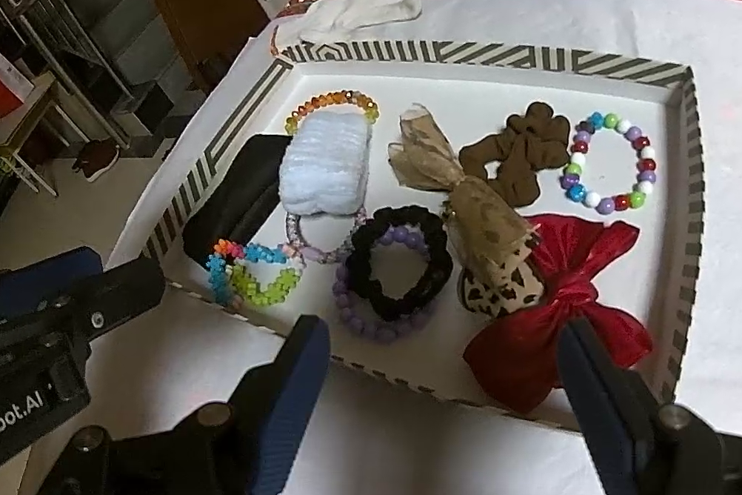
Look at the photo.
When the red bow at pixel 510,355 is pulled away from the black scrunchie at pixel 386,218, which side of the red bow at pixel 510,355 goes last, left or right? Left.
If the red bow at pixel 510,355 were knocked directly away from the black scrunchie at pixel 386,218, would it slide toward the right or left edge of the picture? Right.
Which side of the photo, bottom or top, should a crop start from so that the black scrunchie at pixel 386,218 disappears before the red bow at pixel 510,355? Top.
